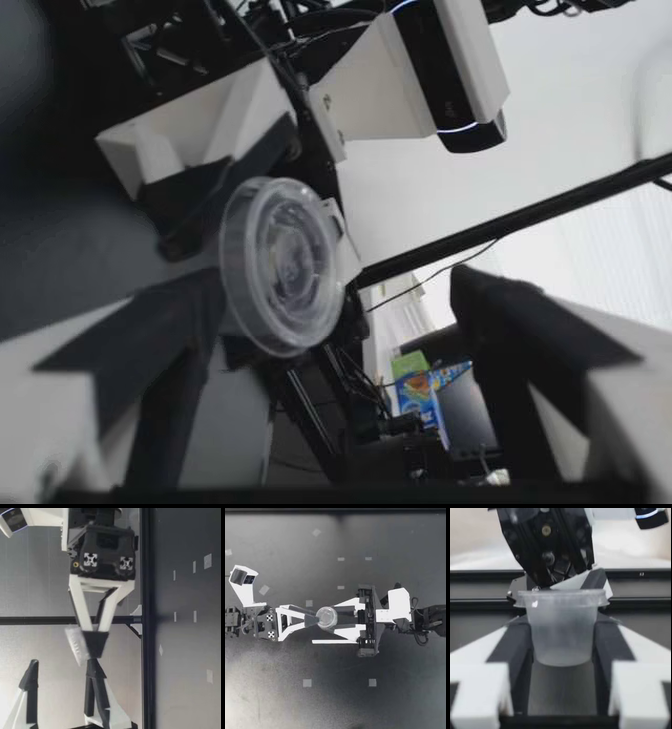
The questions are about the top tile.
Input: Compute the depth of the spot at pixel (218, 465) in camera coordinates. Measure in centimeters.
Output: 51.6 cm
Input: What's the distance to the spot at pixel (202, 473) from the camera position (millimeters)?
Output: 488 mm
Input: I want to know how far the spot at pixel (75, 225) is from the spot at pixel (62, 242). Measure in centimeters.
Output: 2.4 cm
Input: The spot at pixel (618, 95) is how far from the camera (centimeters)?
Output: 77.4 cm
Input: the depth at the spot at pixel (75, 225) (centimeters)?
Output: 45.2 cm
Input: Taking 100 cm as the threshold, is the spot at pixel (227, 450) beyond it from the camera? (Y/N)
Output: N
